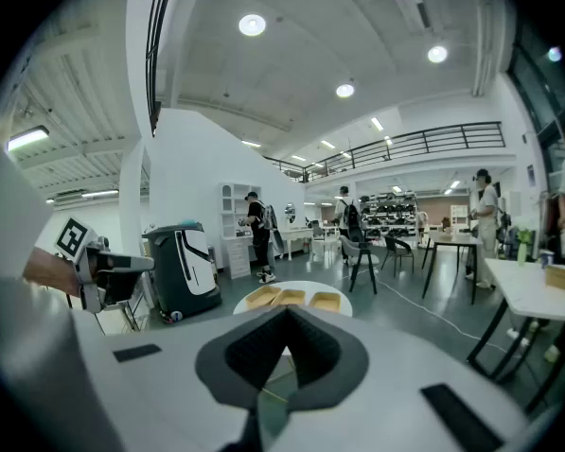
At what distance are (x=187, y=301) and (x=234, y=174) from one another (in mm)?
2563

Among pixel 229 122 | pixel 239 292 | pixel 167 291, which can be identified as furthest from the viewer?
pixel 229 122

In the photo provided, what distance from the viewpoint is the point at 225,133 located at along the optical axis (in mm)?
2863

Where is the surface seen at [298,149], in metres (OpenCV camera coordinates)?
(0.831, -4.089, 7.143)

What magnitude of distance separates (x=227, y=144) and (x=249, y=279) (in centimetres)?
291.8

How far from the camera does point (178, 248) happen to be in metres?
1.365

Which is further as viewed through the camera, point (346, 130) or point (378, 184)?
point (346, 130)

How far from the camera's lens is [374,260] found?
165.4cm

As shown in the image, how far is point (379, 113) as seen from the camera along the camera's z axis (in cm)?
387.0

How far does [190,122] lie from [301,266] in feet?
12.749

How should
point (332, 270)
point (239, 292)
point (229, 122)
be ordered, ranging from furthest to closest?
point (229, 122), point (332, 270), point (239, 292)

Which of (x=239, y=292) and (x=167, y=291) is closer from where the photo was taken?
(x=167, y=291)

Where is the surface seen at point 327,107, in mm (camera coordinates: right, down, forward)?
(1776, -4836, 4704)

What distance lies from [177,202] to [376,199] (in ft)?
17.934

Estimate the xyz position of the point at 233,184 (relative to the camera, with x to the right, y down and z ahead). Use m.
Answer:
(-1.019, -0.854, 2.839)

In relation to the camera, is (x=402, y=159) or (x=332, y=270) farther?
(x=402, y=159)

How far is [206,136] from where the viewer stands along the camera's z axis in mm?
2570

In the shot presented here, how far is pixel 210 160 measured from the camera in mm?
2643

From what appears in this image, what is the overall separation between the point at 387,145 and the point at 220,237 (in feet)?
18.892

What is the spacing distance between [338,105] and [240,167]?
187.08 inches

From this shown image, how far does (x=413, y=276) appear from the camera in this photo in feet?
5.920

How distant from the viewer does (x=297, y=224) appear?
422.2 cm

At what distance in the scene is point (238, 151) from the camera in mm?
3062
